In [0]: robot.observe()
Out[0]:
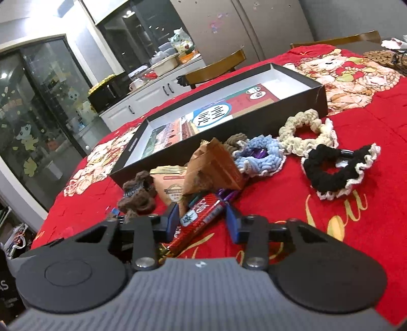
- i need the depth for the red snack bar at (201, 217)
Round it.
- approximately 15 cm
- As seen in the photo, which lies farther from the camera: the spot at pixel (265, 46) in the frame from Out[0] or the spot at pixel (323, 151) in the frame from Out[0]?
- the spot at pixel (265, 46) in the frame from Out[0]
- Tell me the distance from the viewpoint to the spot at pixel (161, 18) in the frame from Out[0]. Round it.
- approximately 170 cm
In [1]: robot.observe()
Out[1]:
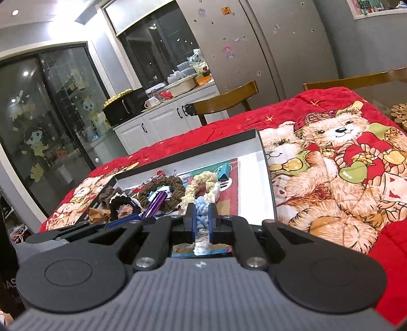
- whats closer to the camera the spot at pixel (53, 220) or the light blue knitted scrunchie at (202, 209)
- the light blue knitted scrunchie at (202, 209)
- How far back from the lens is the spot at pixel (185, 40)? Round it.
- approximately 183 cm
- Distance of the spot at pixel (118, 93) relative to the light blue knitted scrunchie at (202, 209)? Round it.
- approximately 258 cm
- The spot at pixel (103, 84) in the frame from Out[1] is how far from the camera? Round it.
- approximately 216 cm
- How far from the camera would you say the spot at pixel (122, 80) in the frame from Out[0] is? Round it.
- approximately 188 cm
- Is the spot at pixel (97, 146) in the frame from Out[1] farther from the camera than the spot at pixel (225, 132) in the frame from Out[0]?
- yes
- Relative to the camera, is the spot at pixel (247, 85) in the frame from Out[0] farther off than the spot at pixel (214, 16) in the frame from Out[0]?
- no
